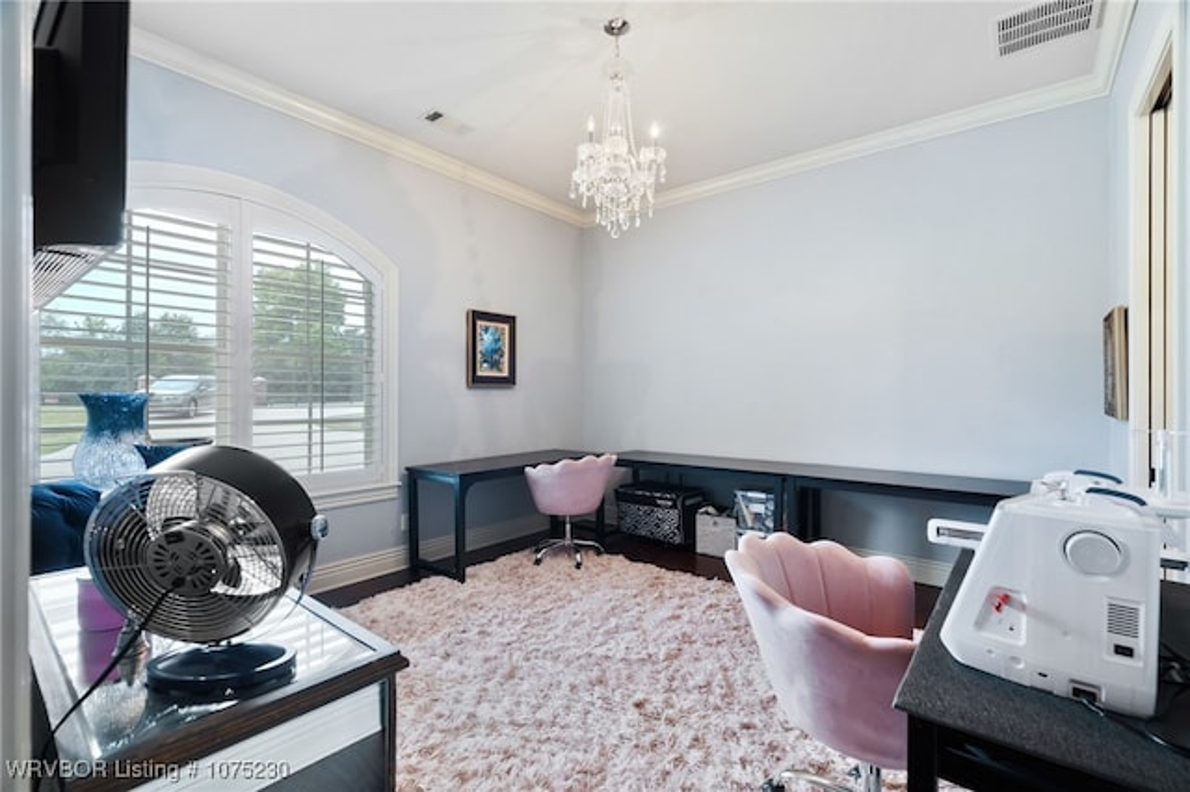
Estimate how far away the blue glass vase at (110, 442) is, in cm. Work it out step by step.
Endpoints: (104, 393), (104, 492)
Actual span ≈ 24.6 cm
Span in the image = 492 - 393 = 99 px
Focal length ≈ 560 px
Distance = focal length * actual span / span in the image = 560 * 24.6 / 99 = 139.2 cm
